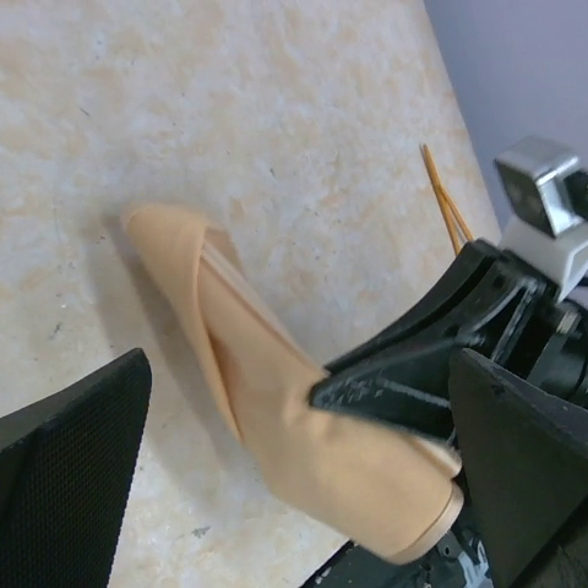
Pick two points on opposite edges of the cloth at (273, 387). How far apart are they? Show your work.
Actual size: about 23.1 cm
Edge pixels: (142, 261), (435, 542)
Size in the image = sqrt((435 - 142)^2 + (542 - 261)^2) = 406 px
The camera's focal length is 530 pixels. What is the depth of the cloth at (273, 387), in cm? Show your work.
Distance = focal length * actual size / size in the image = 530 * 23.1 / 406 = 30.2 cm
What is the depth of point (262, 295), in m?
0.414
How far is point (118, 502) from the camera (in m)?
0.121
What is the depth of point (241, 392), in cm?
29.1
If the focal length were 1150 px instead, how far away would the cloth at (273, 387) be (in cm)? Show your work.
Distance = focal length * actual size / size in the image = 1150 * 23.1 / 406 = 65.4 cm
